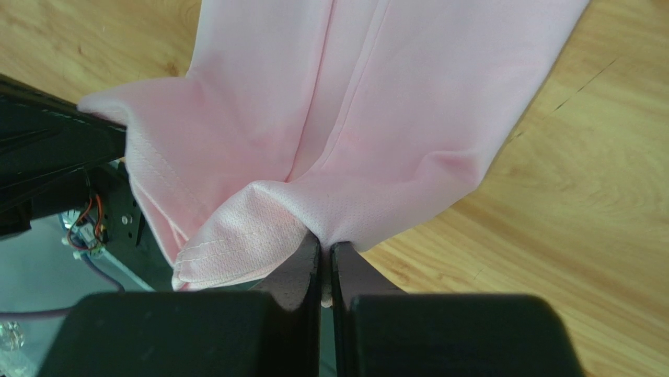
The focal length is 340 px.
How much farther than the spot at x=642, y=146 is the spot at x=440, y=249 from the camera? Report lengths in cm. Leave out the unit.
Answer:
6
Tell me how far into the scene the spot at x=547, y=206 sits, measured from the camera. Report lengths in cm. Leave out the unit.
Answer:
19
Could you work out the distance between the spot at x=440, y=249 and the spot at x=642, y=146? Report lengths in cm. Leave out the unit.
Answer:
12
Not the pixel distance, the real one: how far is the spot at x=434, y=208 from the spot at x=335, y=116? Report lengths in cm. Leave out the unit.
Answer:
10
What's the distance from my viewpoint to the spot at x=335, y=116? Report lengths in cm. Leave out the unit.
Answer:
24
